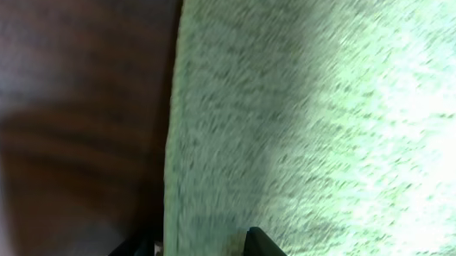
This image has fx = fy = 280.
(1) How far would my fingertips travel in a straight line to get to the cloth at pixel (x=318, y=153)? Round it. Answer in a sentence.
Solution: It measures 0.06 m.
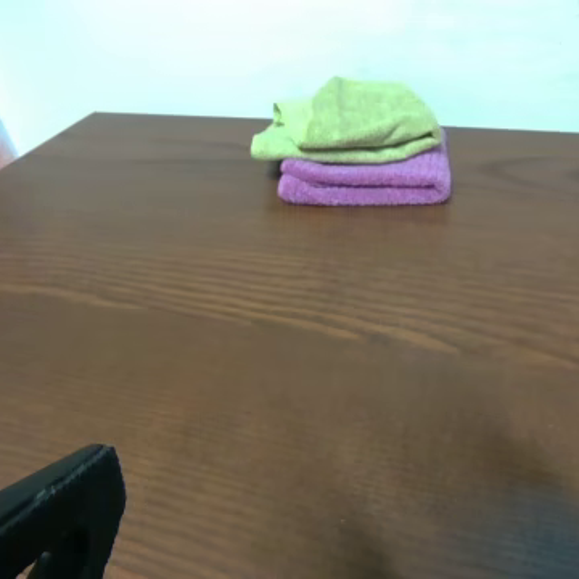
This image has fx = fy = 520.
(2) How far would my fingertips travel in a straight line to get to the purple cloth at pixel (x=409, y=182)? Round it. Answer in a sentence.
Solution: It measures 0.37 m.
